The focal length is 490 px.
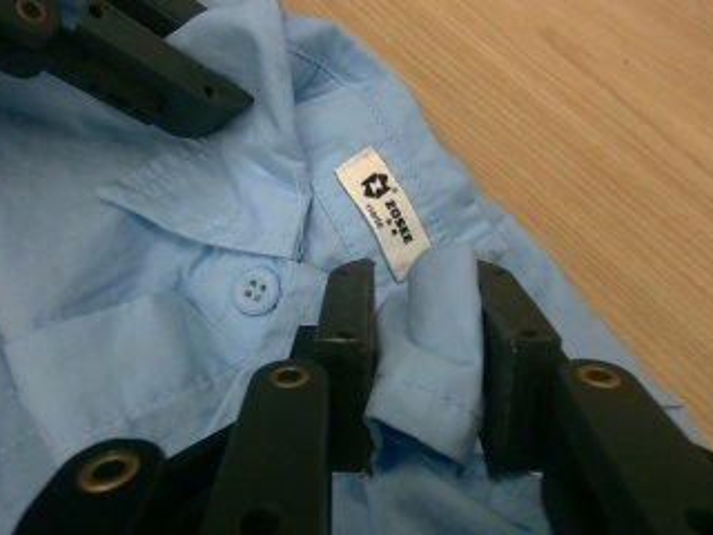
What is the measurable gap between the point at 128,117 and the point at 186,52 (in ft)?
0.079

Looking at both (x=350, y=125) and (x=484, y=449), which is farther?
(x=350, y=125)

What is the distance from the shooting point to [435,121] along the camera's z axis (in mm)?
152

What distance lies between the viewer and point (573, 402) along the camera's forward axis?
0.063 meters

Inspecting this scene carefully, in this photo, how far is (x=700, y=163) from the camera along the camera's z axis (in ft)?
0.478

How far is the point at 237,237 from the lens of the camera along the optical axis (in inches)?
4.09

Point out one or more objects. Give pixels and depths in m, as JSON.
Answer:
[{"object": "collar button", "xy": [255, 293], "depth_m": 0.100}]

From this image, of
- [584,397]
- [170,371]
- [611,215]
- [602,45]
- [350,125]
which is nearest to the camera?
[584,397]

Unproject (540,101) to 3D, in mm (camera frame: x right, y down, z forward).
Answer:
(60, -54, 155)

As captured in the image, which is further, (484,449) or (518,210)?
(518,210)

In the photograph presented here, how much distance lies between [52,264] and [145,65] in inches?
1.88

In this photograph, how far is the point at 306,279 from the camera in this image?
0.100 m

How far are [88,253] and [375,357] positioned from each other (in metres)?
0.064

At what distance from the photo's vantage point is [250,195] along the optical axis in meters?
0.109

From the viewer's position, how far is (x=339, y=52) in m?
0.119

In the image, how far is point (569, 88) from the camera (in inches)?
6.19

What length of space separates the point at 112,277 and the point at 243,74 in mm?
51

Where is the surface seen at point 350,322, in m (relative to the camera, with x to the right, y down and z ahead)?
(-0.001, 0.009, 0.078)
